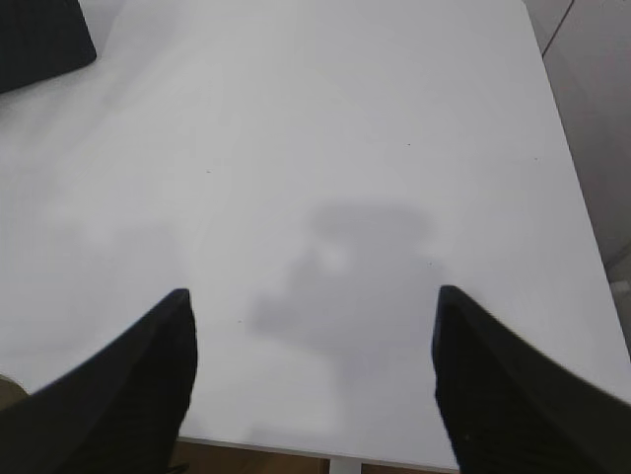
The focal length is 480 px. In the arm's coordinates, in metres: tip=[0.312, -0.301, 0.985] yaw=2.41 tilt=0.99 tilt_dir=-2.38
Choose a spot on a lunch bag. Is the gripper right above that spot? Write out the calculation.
Lunch bag: at (39, 40)
Going straight down, the gripper lands at: (266, 449)
Offset right in the image ≈ -0.217 m
Offset up in the image ≈ 0.335 m
Image right, in the arm's axes = (cos(yaw), sin(yaw)) = (cos(2.41), sin(2.41)) = (-0.744, 0.668)
Image up, in the arm's axes = (-sin(yaw), cos(yaw)) = (-0.668, -0.744)
Move = offset right × image right + offset up × image up = -0.217 × (-0.744, 0.668) + 0.335 × (-0.668, -0.744) = (-0.062, -0.394) m
Target = tip + move = (0.312, -0.301) + (-0.062, -0.394) = (0.250, -0.695) m
Distance to move = √((-0.062)² + (-0.394)²) = 0.399 m
Lined up (within 0.02 m)? 0.399 ≥ 0.02, so no
